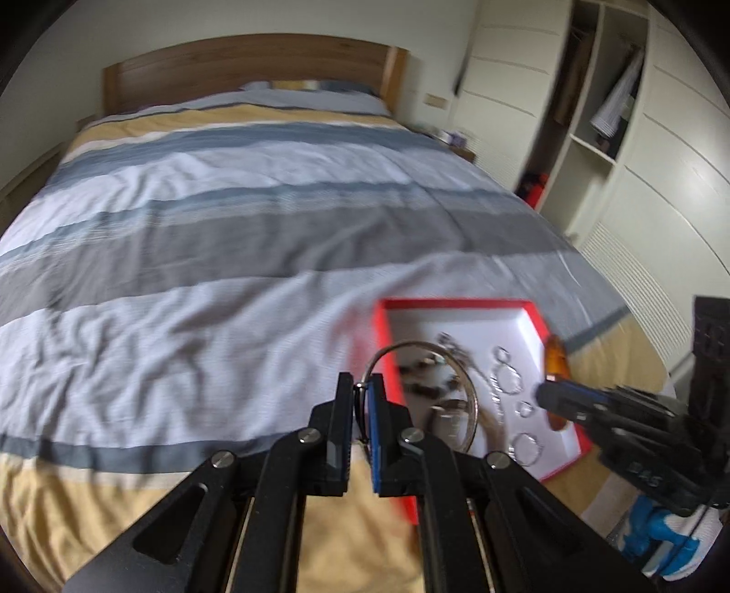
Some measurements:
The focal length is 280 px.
Q1. What distance separates point (362,407) from point (367,84), in centimetres? Number only.
A1. 183.2

Q2. What's the range from the camera to point (181,340), in centimetres? Number only.
A2. 22.9

Q3. Which is nearest the camera out of point (276,148) and point (362,407)?
A3. point (362,407)

Q4. Camera distance of point (195,124), in centimetres? Number only.
A4. 81.0

Q5. Say whether point (573,264) is located less than 34 centimeters from the camera that shot this. Answer yes or no.
A5. no

Q6. Is point (367,84) farther from the camera than point (286,408), or is it the other way around?
A6. point (367,84)

